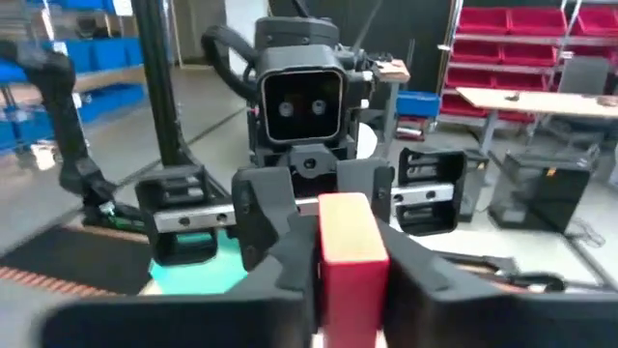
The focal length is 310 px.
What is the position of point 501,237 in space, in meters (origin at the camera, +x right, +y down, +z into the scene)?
(1.367, 0.437, 2.209)

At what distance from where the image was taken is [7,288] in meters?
1.70

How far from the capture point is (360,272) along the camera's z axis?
7.5 cm

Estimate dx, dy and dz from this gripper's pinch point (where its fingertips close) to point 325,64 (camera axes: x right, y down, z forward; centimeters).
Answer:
(-0.2, -7.8, 5.8)

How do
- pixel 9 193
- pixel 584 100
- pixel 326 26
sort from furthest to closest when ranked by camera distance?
pixel 584 100 → pixel 9 193 → pixel 326 26

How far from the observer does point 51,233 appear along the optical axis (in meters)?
2.13

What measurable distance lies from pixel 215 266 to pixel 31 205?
2731 mm

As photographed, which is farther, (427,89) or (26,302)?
(427,89)

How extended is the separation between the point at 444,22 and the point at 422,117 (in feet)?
3.94

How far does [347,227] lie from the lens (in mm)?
86

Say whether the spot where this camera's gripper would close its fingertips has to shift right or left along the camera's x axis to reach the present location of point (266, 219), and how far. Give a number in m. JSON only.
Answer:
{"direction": "left", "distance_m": 0.030}

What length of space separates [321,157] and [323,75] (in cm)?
4.4

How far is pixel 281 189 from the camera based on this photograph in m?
0.15

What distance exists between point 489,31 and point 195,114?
161.09 inches

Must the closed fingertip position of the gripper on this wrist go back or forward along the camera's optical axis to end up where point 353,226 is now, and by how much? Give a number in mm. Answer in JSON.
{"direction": "back", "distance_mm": 22}

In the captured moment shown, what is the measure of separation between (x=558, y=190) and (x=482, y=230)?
0.56 metres

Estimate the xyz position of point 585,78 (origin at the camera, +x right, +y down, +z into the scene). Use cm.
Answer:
(277.2, -97.5, 310.7)

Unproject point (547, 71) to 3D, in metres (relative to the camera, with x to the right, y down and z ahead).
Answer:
(2.755, -1.217, 3.588)

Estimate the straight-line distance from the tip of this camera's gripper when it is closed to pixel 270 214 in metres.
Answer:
0.04

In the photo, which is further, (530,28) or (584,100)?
(530,28)

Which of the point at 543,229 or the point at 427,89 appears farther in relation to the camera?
the point at 427,89

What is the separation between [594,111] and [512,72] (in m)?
1.46

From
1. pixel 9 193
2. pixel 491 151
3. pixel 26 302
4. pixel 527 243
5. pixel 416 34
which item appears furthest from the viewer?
pixel 416 34

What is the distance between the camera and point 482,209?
2528 mm

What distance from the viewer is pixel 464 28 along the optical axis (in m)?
3.89

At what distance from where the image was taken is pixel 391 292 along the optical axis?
0.255 feet

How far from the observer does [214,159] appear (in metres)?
3.26
